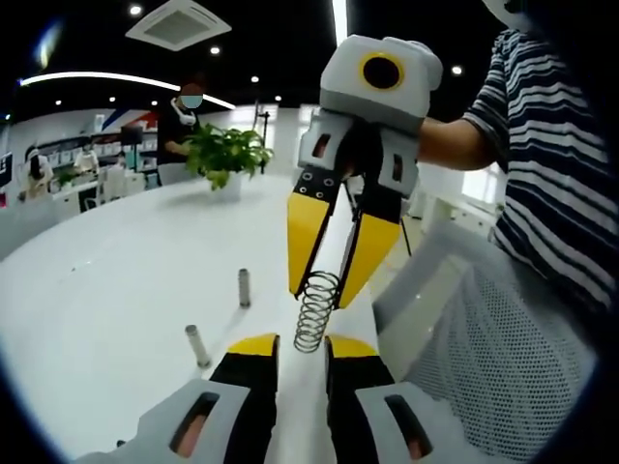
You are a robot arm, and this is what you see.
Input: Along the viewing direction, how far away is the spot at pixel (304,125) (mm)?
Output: 4218 millimeters.
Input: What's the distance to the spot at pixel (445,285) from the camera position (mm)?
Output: 219 millimeters.
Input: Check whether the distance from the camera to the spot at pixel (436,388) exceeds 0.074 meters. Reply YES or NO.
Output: YES.
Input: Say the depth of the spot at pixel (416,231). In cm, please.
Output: 340.2 centimeters.
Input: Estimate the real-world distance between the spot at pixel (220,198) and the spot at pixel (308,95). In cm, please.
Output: 453.3 centimeters.
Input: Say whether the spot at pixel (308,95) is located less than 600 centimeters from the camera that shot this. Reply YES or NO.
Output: YES.
